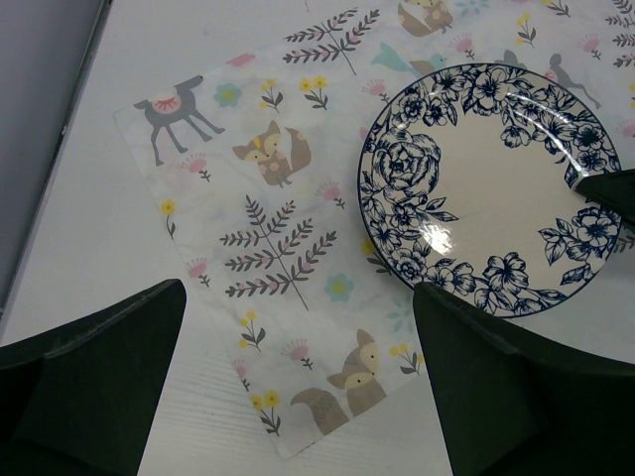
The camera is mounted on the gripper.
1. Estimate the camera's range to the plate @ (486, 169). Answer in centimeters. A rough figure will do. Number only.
34
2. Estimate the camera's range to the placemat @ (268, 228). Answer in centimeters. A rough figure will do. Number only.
35
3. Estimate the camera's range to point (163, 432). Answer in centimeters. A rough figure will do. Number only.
32
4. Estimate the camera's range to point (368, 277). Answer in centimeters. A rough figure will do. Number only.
35
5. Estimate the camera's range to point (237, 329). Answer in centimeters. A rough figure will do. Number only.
34
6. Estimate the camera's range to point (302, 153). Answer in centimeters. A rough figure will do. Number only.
37
